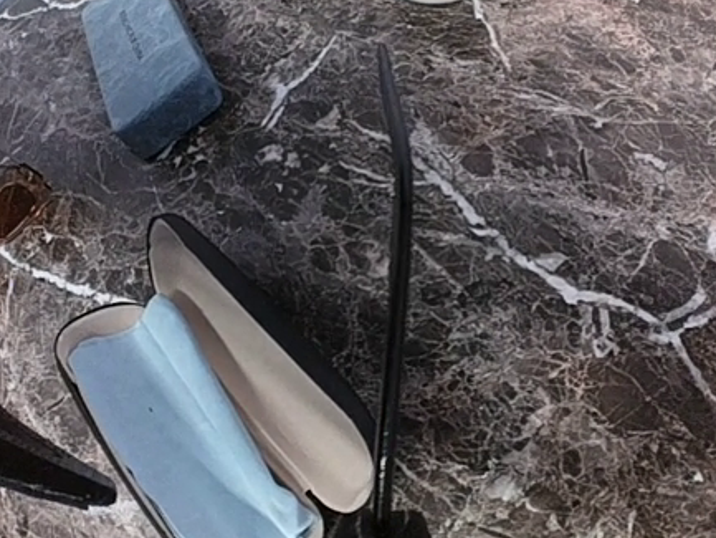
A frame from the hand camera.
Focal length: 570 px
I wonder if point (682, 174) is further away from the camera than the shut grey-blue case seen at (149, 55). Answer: No.
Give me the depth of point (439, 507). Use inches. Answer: That's 8.4 in.
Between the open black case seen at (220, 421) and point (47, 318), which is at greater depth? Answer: Point (47, 318) sits farther back.
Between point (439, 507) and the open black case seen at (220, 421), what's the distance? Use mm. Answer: Best guess: 99 mm.
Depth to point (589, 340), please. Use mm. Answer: It's about 215 mm away.
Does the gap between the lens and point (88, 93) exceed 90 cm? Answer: No.
